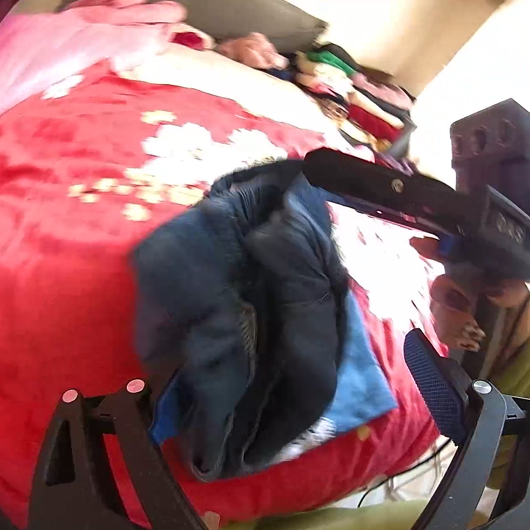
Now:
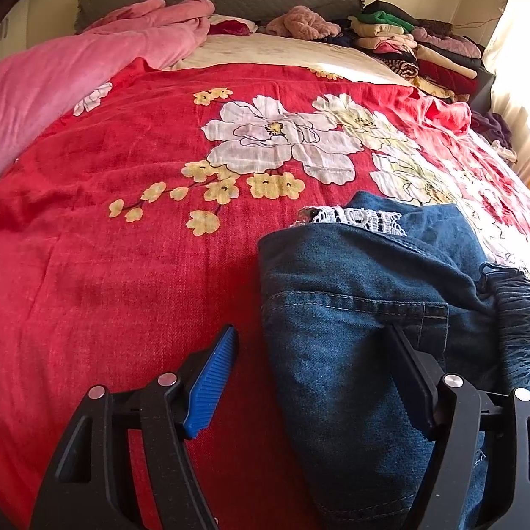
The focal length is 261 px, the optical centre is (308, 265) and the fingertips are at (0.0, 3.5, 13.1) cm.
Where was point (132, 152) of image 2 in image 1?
[92, 149]
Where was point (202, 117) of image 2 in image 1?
[145, 133]
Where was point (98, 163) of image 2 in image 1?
[66, 151]
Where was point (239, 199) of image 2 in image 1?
[164, 201]
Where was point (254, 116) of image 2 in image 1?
[183, 140]
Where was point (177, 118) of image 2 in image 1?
[127, 129]
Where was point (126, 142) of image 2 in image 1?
[88, 140]
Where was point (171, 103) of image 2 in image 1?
[125, 115]
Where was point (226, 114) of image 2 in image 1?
[163, 134]
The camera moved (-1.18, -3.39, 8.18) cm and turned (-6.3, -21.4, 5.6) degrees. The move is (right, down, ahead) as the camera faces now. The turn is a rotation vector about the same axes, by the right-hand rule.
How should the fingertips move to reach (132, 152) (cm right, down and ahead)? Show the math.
In image 1: (92, 149)
Lens distortion: too large to triangulate
Depth by eye ≈ 18.3 cm
Right of the camera ≈ -16.1 cm
Down from the camera ≈ -10.4 cm
From the fingertips = (right, down, depth) - fingertips = (-16.1, -10.4, 18.3) - (0.0, 3.5, 13.1) = (-16.1, -13.9, 5.2) cm
Between the fingers? no
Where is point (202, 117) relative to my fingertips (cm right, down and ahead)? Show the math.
In image 1: (145, 133)
Lens distortion: too large to triangulate
Depth by eye ≈ 22.5 cm
Right of the camera ≈ -11.0 cm
Down from the camera ≈ -15.5 cm
From the fingertips = (right, down, depth) - fingertips = (-11.0, -15.5, 22.5) - (0.0, 3.5, 13.1) = (-11.0, -19.0, 9.4) cm
Between the fingers? no
